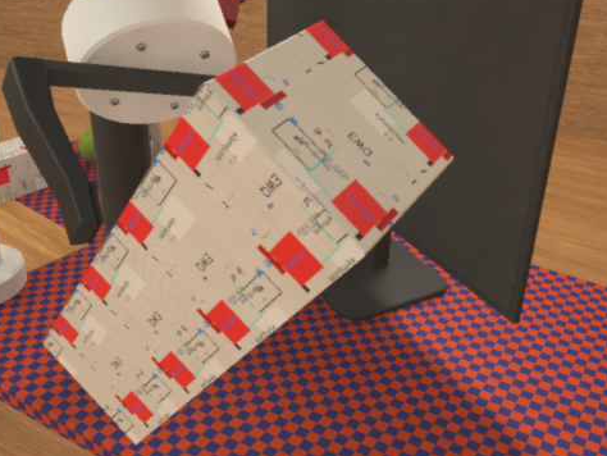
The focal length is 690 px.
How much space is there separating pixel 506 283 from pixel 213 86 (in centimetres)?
56.0

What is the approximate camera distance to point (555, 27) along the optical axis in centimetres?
58.3

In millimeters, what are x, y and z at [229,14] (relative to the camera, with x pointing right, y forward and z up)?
(-87, 813, 252)

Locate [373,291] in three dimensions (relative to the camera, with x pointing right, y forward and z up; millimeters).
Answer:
(93, 927, -84)

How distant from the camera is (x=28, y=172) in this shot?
45.83 inches

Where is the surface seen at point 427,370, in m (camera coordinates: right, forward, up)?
(0.143, 0.804, -0.165)

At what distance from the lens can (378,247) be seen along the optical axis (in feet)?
3.136

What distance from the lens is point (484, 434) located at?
71.9cm

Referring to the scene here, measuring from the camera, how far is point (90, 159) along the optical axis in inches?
50.21

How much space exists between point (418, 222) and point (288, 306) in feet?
1.982

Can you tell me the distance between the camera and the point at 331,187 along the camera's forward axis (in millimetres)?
219

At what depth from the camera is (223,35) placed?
0.344 metres

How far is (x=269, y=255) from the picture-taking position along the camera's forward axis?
0.236m

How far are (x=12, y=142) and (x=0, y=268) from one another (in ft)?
1.148

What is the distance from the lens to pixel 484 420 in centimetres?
73.6
